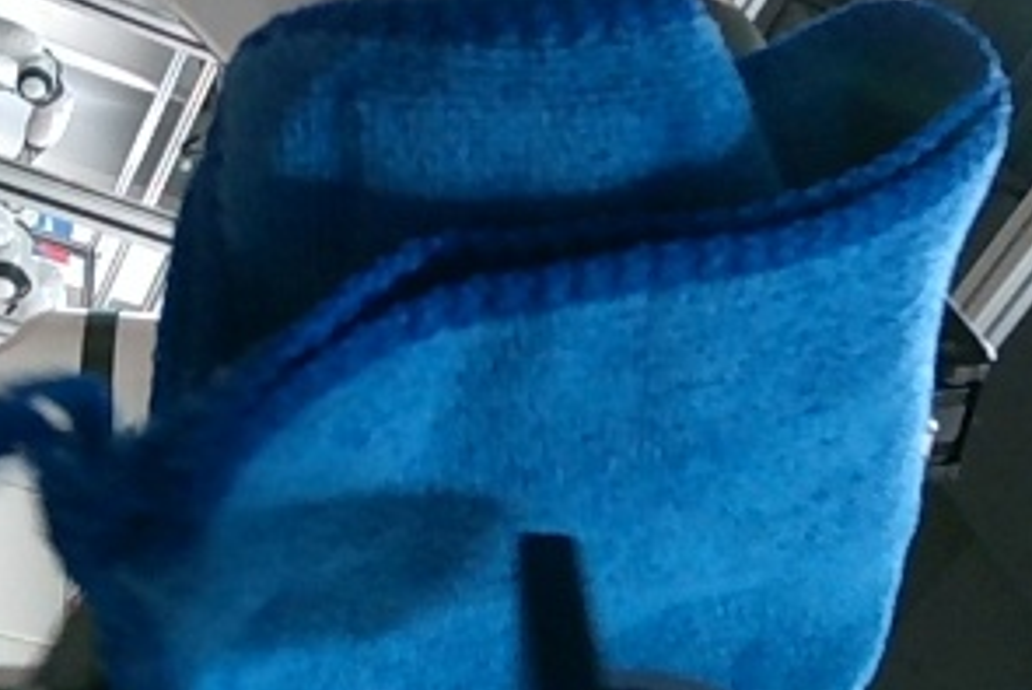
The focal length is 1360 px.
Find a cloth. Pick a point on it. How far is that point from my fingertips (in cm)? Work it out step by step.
Where the fingertips would meet: at (342, 661), depth ≈ 16.4 cm
Cloth: at (529, 264), depth ≈ 16.0 cm
Ahead = object depth - fingertip depth = 16.0 - 16.4 = -0.4 cm
Right of the fingertips ≈ 2.2 cm
Down from the fingertips ≈ -4.9 cm
Straight-line distance = sqrt(ahead^2 + right^2 + down^2) = sqrt((-0.4)^2 + 2.2^2 + (-4.9)^2) = 5.4 cm
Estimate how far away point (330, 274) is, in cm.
16.5
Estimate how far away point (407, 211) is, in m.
0.166
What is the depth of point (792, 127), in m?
0.187
